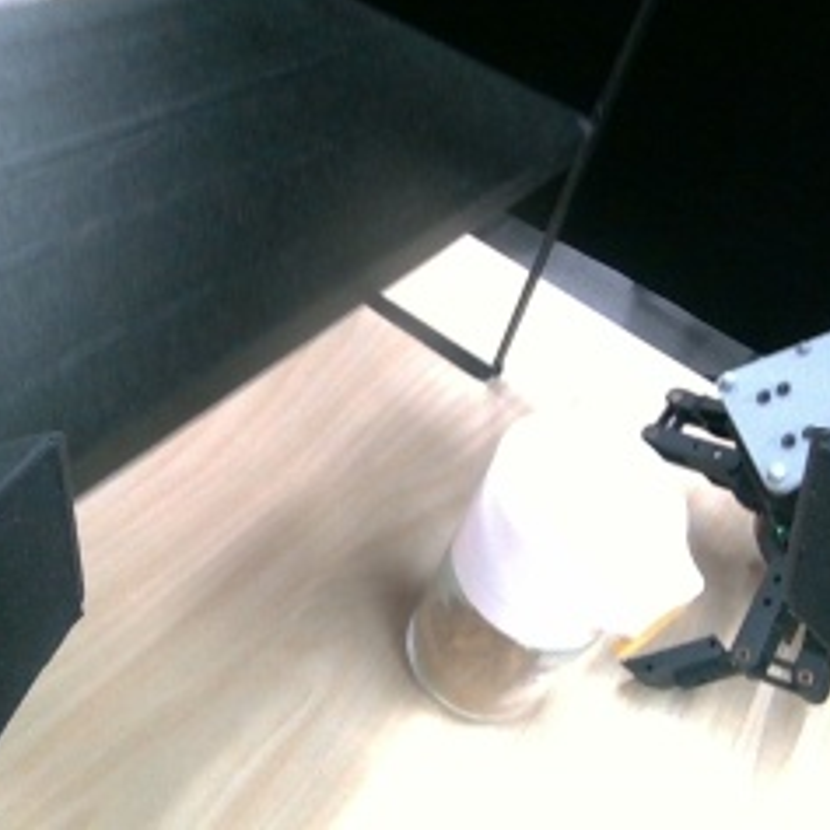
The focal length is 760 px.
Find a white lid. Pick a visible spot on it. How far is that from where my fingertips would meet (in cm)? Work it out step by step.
Where the fingertips would meet: pixel (426, 453), depth ≈ 11.2 cm
White lid: pixel (572, 558), depth ≈ 20.1 cm
Ahead = object depth - fingertip depth = 20.1 - 11.2 = 8.9 cm
Right of the fingertips ≈ 4.7 cm
Down from the fingertips ≈ 3.3 cm
Straight-line distance = sqrt(ahead^2 + right^2 + down^2) = sqrt(8.9^2 + 4.7^2 + 3.3^2) = 10.6 cm
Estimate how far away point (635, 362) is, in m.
0.437
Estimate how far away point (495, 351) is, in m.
0.416
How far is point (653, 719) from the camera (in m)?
0.292
